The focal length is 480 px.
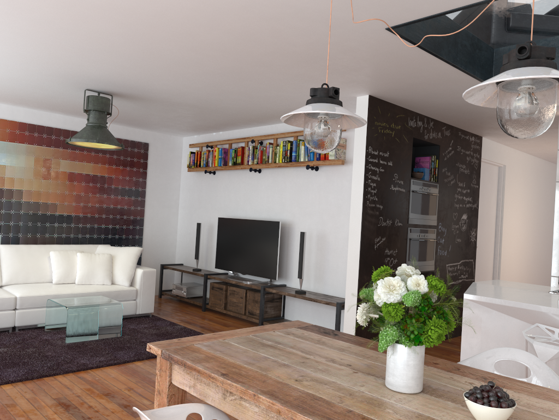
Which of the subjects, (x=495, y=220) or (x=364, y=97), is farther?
(x=495, y=220)

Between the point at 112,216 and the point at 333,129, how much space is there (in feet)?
18.4

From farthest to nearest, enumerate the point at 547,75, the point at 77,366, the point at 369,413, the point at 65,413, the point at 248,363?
the point at 77,366, the point at 65,413, the point at 248,363, the point at 369,413, the point at 547,75

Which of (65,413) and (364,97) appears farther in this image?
(364,97)

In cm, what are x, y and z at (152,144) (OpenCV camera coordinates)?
(-194, -100, 739)

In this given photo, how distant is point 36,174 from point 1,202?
0.54 meters

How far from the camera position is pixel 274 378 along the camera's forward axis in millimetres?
1754

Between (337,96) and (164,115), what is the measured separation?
444 centimetres

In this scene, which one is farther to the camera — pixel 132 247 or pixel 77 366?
pixel 132 247

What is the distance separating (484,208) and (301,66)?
394 centimetres

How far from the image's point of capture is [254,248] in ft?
20.0

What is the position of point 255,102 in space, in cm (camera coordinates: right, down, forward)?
(-26, -113, 509)

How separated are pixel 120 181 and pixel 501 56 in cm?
522

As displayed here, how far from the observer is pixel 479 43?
3.79 m

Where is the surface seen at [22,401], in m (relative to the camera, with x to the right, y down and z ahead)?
(-1.71, 1.27, 3.21)

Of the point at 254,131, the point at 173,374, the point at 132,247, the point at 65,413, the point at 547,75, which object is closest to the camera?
the point at 547,75

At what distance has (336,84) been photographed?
4.23m

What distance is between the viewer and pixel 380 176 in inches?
184

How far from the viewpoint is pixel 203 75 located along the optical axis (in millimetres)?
4190

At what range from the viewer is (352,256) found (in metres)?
4.54

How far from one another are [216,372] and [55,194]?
17.9 ft

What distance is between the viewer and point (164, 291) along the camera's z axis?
7338 millimetres

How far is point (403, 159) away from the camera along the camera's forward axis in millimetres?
4937
